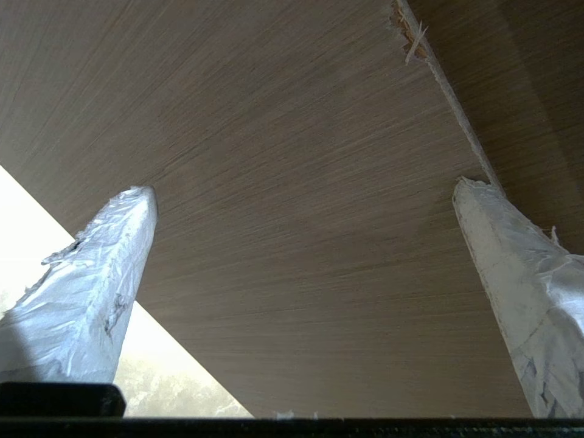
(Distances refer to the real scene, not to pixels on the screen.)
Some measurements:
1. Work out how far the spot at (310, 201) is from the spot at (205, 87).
2.3 inches.
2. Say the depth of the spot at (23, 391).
2.3 inches.
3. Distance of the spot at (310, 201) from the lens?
6.0 inches.
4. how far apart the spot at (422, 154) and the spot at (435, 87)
0.9 inches.
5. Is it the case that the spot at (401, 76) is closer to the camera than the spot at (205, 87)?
Yes.
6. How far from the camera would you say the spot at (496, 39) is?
4.0 inches.
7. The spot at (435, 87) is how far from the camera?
4.4 inches.
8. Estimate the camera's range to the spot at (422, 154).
5.0 inches.
